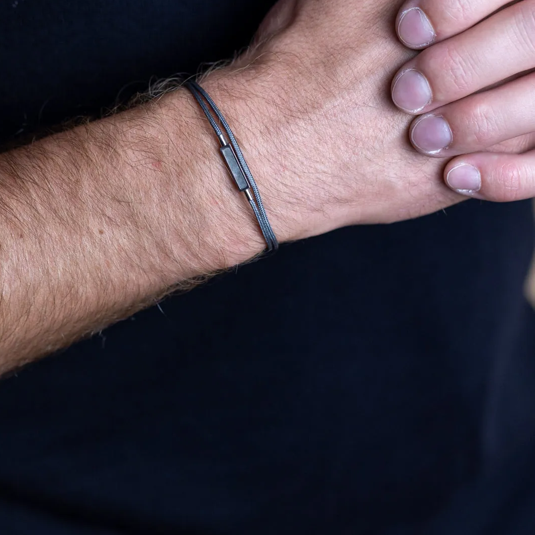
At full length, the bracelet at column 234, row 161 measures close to 0.06 m.
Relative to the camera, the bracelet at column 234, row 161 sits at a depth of 0.35 m.
